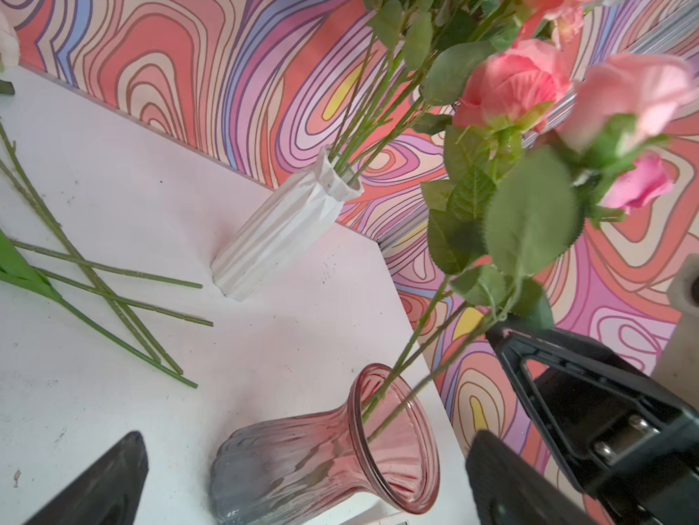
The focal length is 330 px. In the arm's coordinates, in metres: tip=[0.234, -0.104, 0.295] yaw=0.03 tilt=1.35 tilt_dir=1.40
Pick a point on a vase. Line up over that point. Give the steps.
Vase: at (293, 464)
Going straight down, the gripper lands: below the picture
Gap right in the picture: about 0.137 m
Gap up in the picture: about 0.061 m
Picture right, in the arm's axes = (cos(yaw), sin(yaw)) = (cos(0.03), sin(0.03)) = (1.000, 0.030)
Picture up, in the arm's axes = (-sin(yaw), cos(yaw)) = (-0.030, 1.000)
Move = gap right * picture right + gap up * picture up = 0.137 * (1.000, 0.030) + 0.061 * (-0.030, 1.000) = (0.135, 0.065) m
Goal = tip + move = (0.234, -0.104) + (0.135, 0.065) = (0.369, -0.039) m
Length of the move = sqrt(0.135^2 + 0.065^2) = 0.150 m
Already lined up (within 0.02 m)? 0.150 >= 0.02, so no
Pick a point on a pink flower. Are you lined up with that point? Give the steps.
Pink flower: at (522, 78)
Going straight down, the gripper lands: below the picture
Gap right in the picture: about 0.100 m
Gap up in the picture: about 0.229 m
Picture right, in the arm's axes = (cos(yaw), sin(yaw)) = (cos(0.03), sin(0.03)) = (1.000, 0.030)
Picture up, in the arm's axes = (-sin(yaw), cos(yaw)) = (-0.030, 1.000)
Move = gap right * picture right + gap up * picture up = 0.100 * (1.000, 0.030) + 0.229 * (-0.030, 1.000) = (0.093, 0.232) m
Goal = tip + move = (0.234, -0.104) + (0.093, 0.232) = (0.327, 0.128) m
Length of the move = sqrt(0.093^2 + 0.232^2) = 0.250 m
Lined up (within 0.02 m)? 0.250 >= 0.02, so no
